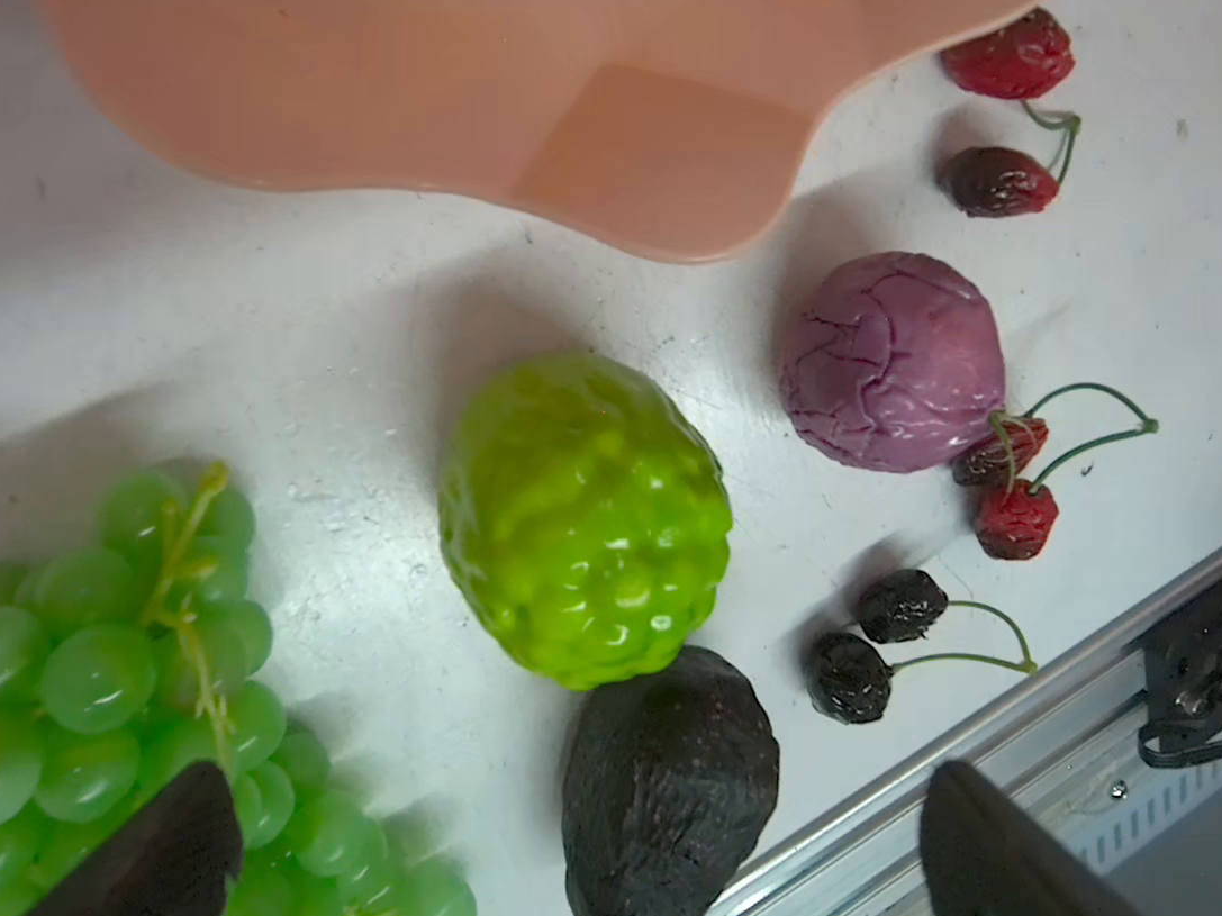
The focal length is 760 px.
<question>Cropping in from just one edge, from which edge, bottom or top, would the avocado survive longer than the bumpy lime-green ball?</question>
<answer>Top</answer>
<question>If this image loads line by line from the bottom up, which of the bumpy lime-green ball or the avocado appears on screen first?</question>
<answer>The avocado</answer>
